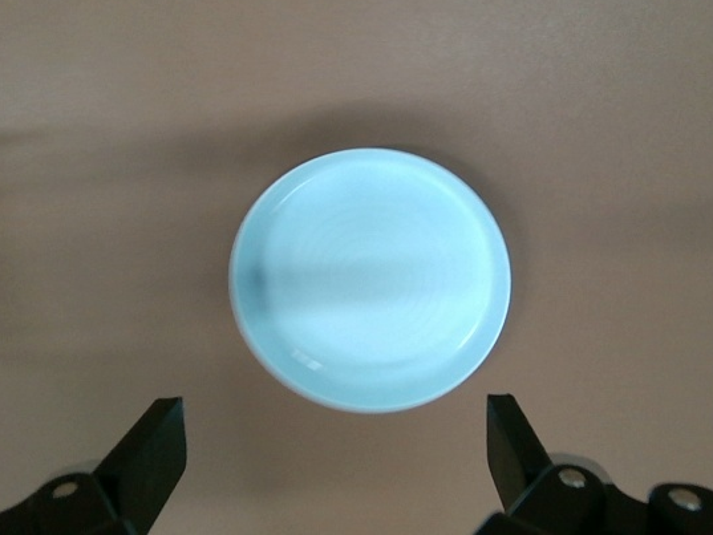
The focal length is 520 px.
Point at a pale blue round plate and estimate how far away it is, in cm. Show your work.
Pixel: (371, 268)
Opposite edges: (230, 280), (510, 280)
Size in the image = 510 − 230 = 280 px
Real size ≈ 18.7 cm
Distance from the camera = focal length × real size / size in the image = 520 × 18.7 / 280 = 34.7 cm
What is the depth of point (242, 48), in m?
0.33
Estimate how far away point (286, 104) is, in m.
0.33
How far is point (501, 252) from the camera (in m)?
0.34
